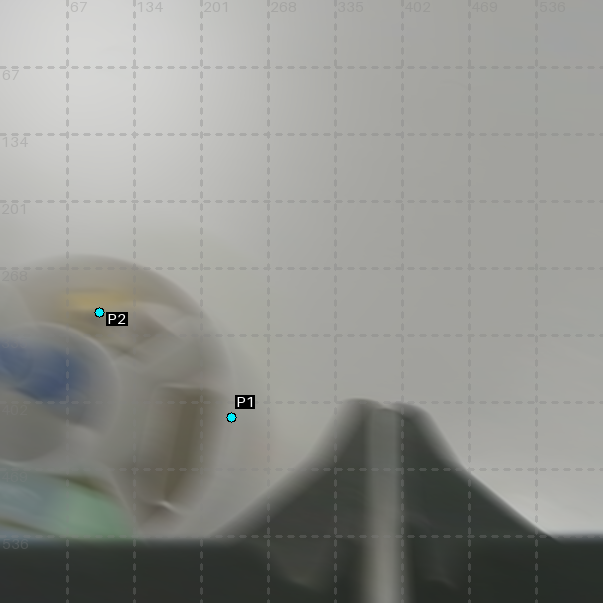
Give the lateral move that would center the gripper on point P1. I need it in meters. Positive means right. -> -0.074
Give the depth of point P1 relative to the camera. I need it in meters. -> 0.332
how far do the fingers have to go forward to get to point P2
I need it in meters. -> 0.166
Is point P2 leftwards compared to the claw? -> yes
